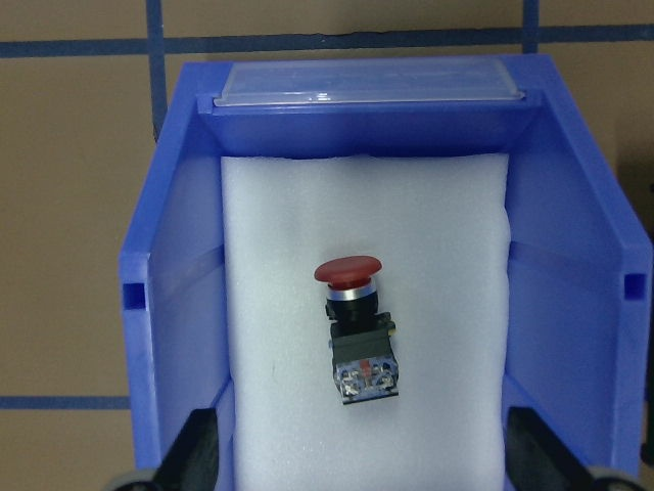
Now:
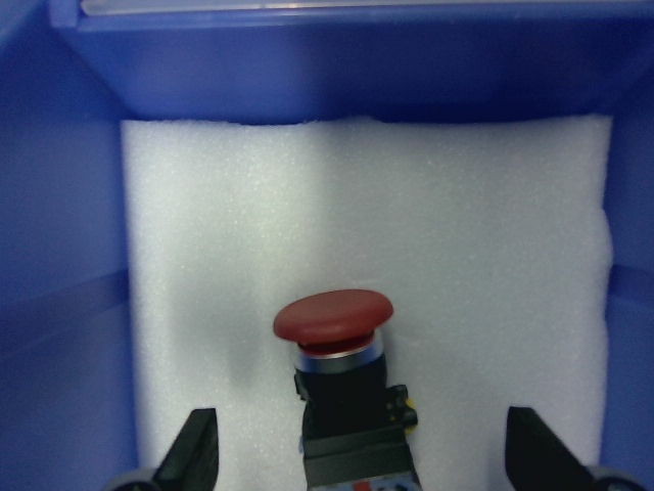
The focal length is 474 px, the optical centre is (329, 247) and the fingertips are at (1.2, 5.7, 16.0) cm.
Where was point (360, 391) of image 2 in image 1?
[363, 310]
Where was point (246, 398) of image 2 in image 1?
[295, 322]
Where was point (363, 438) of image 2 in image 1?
[365, 336]
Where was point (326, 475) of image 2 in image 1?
[345, 356]
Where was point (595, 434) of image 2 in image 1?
[502, 342]
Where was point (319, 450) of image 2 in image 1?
[341, 343]
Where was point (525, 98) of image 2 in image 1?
[457, 145]
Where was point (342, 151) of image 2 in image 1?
[352, 175]
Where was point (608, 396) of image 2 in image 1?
[510, 319]
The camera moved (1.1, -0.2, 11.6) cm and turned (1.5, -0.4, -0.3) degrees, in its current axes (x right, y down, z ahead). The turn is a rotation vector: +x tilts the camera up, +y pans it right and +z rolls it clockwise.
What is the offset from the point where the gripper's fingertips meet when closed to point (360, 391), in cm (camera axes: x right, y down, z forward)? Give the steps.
In image 1: (363, 310)
Lens distortion: small
With the camera's turn undone = (363, 310) rotated by (-1.5, 0.4, 0.3) degrees = (366, 323)
Disparity in y = 323 - 391 = -68 px
Pixels from centre = 323 - 247 = 76 px
Depth = (focal length * move down - pixels from centre * move ahead) / disparity = (474 * (-0.2) - 76 * 11.6) / (-68) = (-94.8 - 881.6) / (-68) = -976.4 / (-68) = 14.4 cm
Right of the camera = (x - centre x) * depth / focal length = (360 - 329) * 14.4 / 474 = 0.9 cm
Down from the camera = (y - centre y) * depth / focal length = (391 - 247) * 14.4 / 474 = 4.4 cm
Offset = (right, down, depth) - fingertips = (0.9, 4.4, 14.4) - (1.2, 5.7, 16.0) = (-0.3, -1.3, -1.6) cm
Between the fingers? maybe
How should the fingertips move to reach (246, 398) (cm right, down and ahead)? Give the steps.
In image 1: (295, 322)
Lens distortion: small
With the camera's turn undone = (295, 322) rotated by (-1.5, 0.4, 0.3) degrees = (298, 335)
Disparity in y = 335 - 398 = -63 px
Pixels from centre = 335 - 247 = 88 px
Depth = (focal length * move down - pixels from centre * move ahead) / disparity = (474 * (-0.2) - 88 * 11.6) / (-63) = (-94.8 - 1020.8) / (-63) = -1115.6 / (-63) = 17.7 cm
Right of the camera = (x - centre x) * depth / focal length = (246 - 329) * 17.7 / 474 = -3.1 cm
Down from the camera = (y - centre y) * depth / focal length = (398 - 247) * 17.7 / 474 = 5.6 cm
Offset = (right, down, depth) - fingertips = (-3.1, 5.6, 17.7) - (1.2, 5.7, 16.0) = (-4.3, -0.1, 1.7) cm
Between the fingers? no
